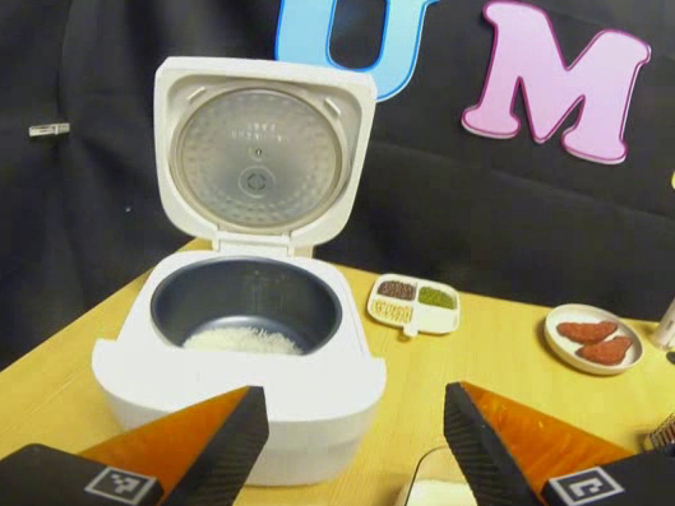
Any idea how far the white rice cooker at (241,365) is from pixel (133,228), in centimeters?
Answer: 81.2
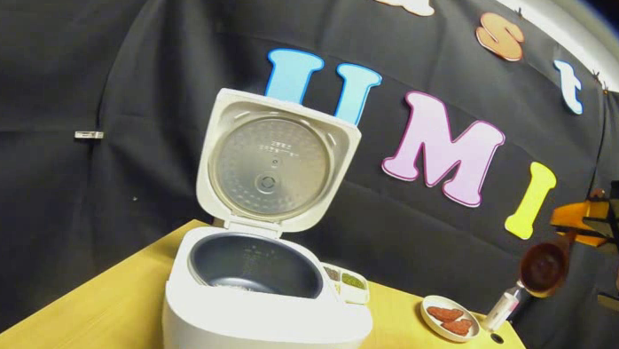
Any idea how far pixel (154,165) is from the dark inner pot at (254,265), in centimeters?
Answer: 56.2
